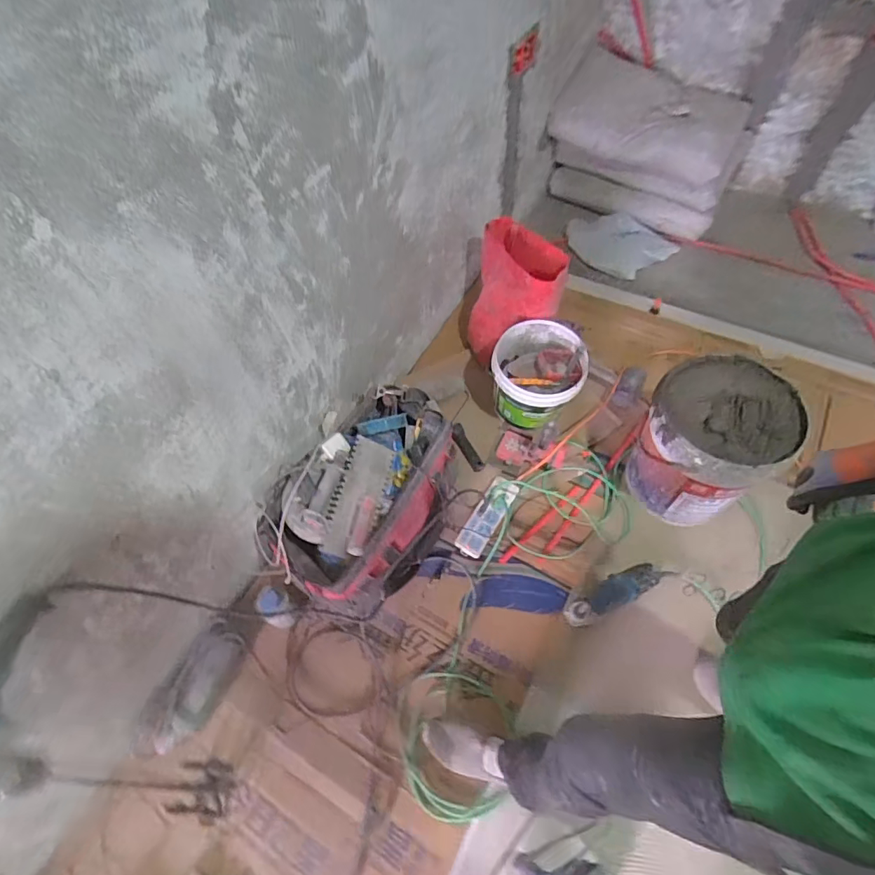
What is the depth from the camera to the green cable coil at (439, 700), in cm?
110.1
